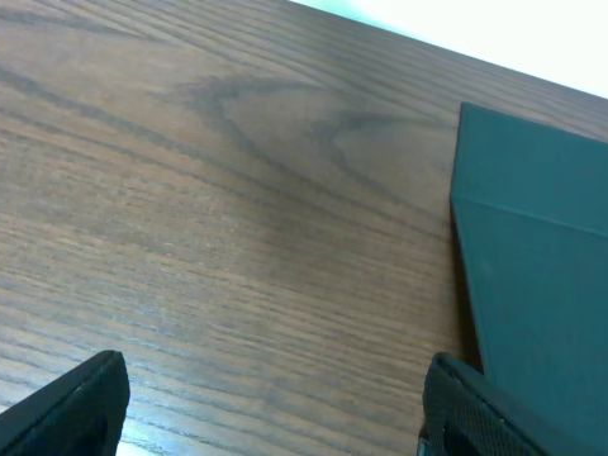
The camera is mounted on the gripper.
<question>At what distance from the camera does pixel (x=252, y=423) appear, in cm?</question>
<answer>about 24.6 cm</answer>
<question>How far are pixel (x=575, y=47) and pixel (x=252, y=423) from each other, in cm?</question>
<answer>about 36.6 cm</answer>
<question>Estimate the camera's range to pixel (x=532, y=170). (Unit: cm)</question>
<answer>about 32.5 cm</answer>
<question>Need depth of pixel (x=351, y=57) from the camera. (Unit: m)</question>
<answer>about 0.312 m</answer>
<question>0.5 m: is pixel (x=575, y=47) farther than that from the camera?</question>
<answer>no</answer>
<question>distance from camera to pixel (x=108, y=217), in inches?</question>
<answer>about 9.9 in</answer>
